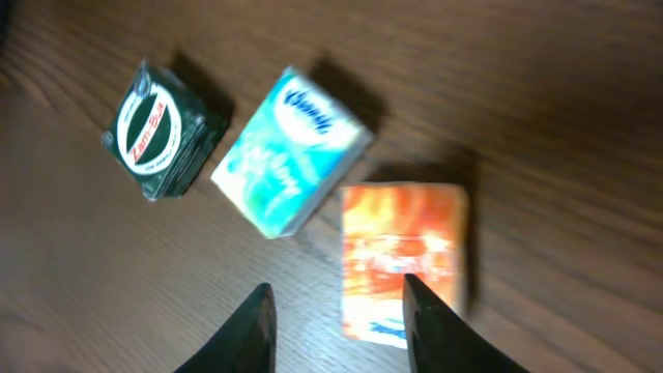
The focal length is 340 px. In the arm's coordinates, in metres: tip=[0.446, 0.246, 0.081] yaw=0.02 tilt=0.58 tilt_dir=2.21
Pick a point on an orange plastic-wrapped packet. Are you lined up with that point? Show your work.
Orange plastic-wrapped packet: at (404, 217)
Where the gripper would land: (374, 268)
Error right in the picture ~ 0.012 m
Error up in the picture ~ 0.023 m
Picture right, in the arm's axes = (cos(yaw), sin(yaw)) = (cos(0.02), sin(0.02)) = (1.000, 0.020)
Picture up, in the arm's axes = (-sin(yaw), cos(yaw)) = (-0.020, 1.000)
Move = error right * picture right + error up * picture up = 0.012 * (1.000, 0.020) + 0.023 * (-0.020, 1.000) = (0.012, 0.023) m
New position = tip + move = (0.446, 0.246) + (0.012, 0.023) = (0.458, 0.269) m
Distance to move = sqrt(0.012**2 + 0.023**2) = 0.026 m
Lined up (within 0.02 m)? 0.026 >= 0.02, so no
